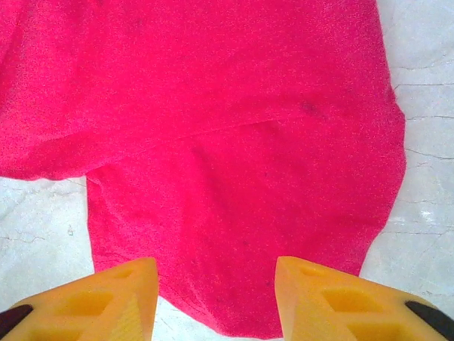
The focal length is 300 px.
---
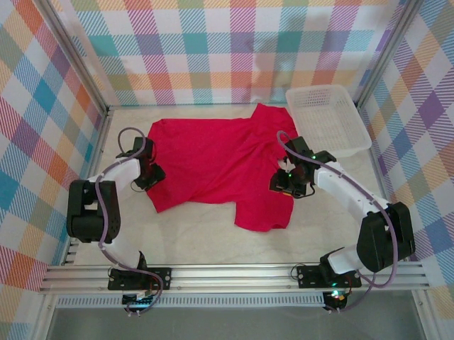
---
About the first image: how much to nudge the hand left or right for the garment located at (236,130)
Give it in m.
right: 0.014
